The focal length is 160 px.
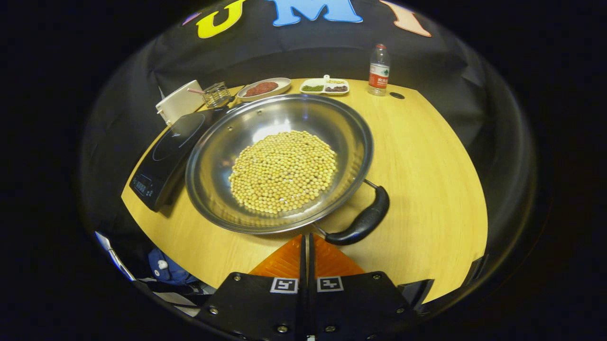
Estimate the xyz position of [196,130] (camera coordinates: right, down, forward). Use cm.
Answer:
(-27.1, -12.4, 29.6)

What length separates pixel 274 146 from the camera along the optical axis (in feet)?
0.876

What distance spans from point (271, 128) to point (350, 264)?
284 mm

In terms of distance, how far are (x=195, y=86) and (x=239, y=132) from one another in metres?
0.523

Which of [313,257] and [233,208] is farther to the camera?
[233,208]

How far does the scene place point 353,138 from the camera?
0.207m

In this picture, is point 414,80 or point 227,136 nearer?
point 227,136

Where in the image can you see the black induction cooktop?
(166, 151)

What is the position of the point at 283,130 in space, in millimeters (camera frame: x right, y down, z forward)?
(-41, -97, 288)

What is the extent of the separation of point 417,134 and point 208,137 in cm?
44.5

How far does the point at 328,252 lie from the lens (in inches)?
4.10

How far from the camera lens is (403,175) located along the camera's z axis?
0.741ft

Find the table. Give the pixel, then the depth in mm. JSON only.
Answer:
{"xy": [427, 156], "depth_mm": 243}

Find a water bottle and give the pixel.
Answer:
(379,69)

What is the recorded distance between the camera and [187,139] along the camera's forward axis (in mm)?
280

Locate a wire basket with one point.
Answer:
[217,94]

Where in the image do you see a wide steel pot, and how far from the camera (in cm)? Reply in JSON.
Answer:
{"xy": [216, 156], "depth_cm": 23.7}

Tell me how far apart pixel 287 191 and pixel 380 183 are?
14.6cm

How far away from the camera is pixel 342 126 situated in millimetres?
229

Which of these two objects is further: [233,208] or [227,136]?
[227,136]

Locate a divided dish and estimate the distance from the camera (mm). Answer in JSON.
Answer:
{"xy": [326, 86], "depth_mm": 443}

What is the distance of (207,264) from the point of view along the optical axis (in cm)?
16.3

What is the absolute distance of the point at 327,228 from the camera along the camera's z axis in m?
0.189
